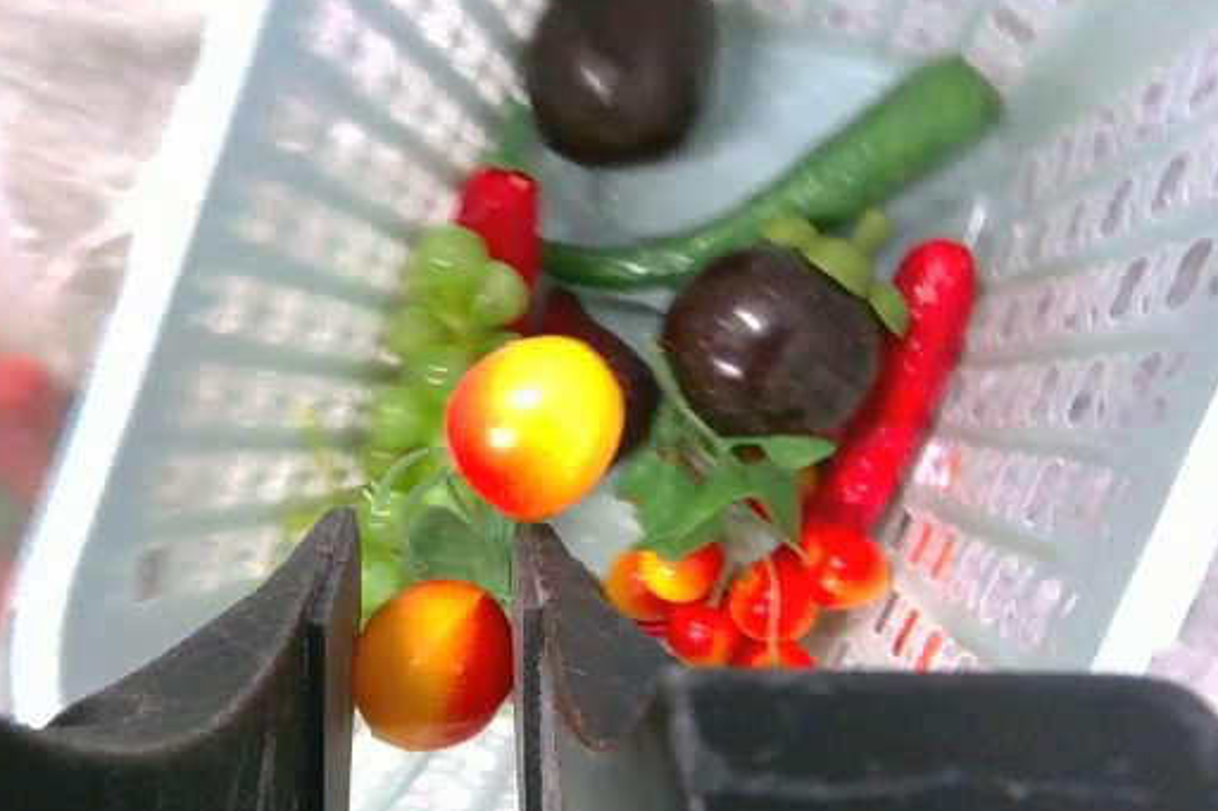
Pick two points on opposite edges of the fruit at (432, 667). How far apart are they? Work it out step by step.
Real size: about 2.4 cm
Endpoints: (432, 581), (432, 750)
Apparent size = 750 - 581 = 169 px
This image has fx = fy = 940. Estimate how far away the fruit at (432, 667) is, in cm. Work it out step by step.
Depth = focal length * real size / apparent size = 940 * 2.4 / 169 = 13.3 cm
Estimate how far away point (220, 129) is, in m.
0.19
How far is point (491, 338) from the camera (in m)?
0.28
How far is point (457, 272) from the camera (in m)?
0.26
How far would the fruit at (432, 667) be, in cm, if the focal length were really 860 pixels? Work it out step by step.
Depth = focal length * real size / apparent size = 860 * 2.4 / 169 = 12.2 cm
